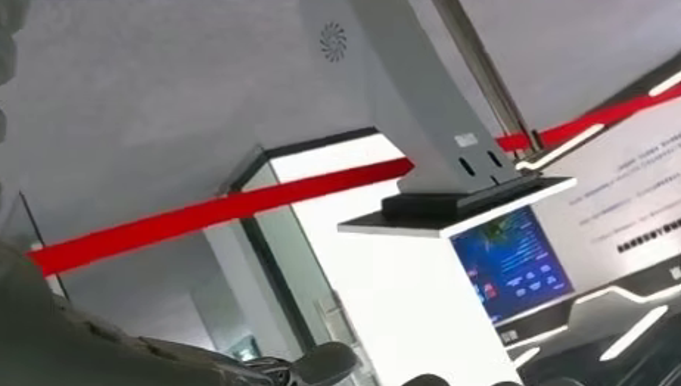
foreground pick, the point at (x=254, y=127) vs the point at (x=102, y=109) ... the point at (x=102, y=109)
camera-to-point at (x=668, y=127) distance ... 4.73 m
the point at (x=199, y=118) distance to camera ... 2.66 m
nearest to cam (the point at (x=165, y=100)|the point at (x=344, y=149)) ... the point at (x=165, y=100)
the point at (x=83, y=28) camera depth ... 1.92 m
